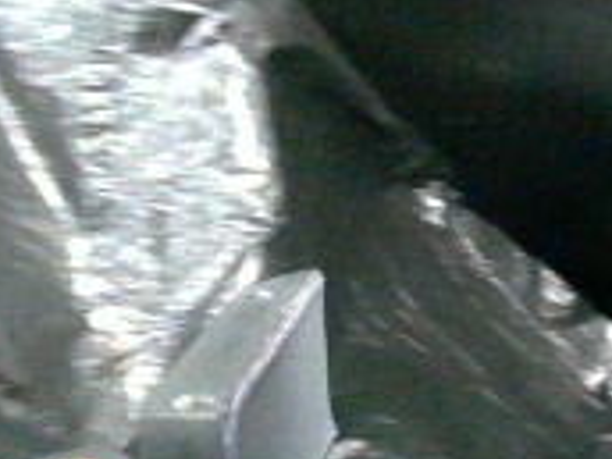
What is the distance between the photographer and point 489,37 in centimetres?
24.9

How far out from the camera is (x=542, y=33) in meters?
0.242

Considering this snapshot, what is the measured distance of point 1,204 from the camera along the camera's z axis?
17.0 cm

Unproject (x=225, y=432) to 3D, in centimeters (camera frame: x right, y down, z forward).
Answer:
(-0.7, 1.9, 7.3)

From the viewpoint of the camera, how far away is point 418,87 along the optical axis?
0.263 m

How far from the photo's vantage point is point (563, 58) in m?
0.242

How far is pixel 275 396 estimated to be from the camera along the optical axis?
8.4 centimetres

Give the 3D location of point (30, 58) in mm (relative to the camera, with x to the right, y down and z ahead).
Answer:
(-55, -35, 179)

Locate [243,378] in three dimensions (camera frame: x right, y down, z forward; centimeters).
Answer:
(-0.6, 1.5, 7.8)

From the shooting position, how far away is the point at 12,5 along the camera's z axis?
18.1cm

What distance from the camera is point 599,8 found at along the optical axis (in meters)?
0.230

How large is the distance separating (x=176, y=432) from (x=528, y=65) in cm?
20.8

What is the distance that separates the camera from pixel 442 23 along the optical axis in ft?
0.824
